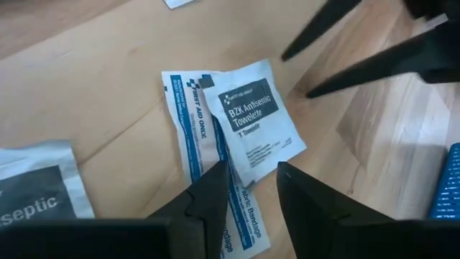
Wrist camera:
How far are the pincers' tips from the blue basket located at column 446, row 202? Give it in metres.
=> The Euclidean distance from the gripper fingertips to the blue basket located at column 446, row 202 is 0.191 m.
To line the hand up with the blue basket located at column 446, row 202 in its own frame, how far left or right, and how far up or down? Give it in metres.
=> To center the blue basket located at column 446, row 202 on the tool axis, the gripper moves 0.168 m right and 0.067 m down.
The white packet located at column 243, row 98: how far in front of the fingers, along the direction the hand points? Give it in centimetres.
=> Ignoring sideways offset, the white packet located at column 243, row 98 is ahead of the fingertips along the gripper's pointing direction by 1.9 cm.
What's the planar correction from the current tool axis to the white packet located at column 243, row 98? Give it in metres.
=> The in-plane displacement from the gripper axis to the white packet located at column 243, row 98 amounts to 0.004 m left and 0.029 m up.
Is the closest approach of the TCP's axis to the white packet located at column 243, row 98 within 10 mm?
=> Nope
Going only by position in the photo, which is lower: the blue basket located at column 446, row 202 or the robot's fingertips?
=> In the photo, the blue basket located at column 446, row 202 appears lower than the robot's fingertips.
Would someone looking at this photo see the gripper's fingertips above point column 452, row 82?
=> Nope.
